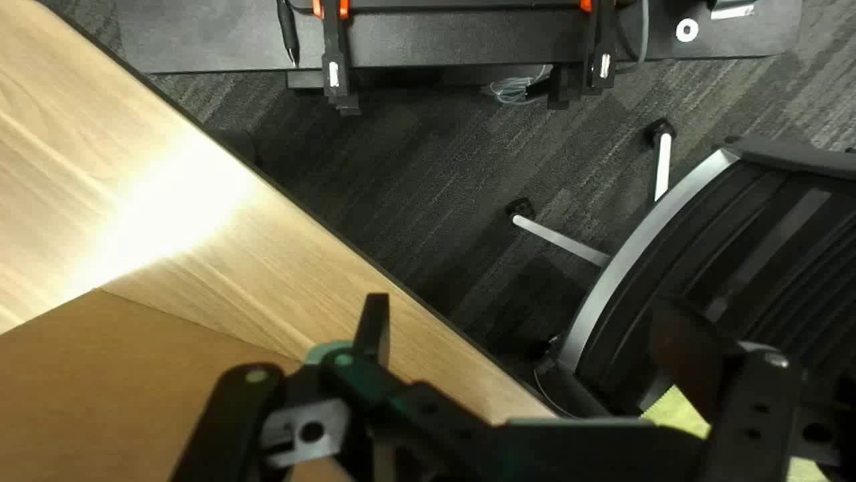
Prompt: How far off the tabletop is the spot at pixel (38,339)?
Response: approximately 116 mm

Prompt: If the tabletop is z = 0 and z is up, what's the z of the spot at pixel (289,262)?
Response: approximately 0 mm

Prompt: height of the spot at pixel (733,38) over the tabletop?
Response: approximately 56 mm

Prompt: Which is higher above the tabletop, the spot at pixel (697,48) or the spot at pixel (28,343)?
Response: the spot at pixel (28,343)

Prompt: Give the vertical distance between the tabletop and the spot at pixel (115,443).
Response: approximately 201 mm

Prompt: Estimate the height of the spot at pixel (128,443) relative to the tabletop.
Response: approximately 197 mm

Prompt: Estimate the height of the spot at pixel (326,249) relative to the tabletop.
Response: approximately 0 mm

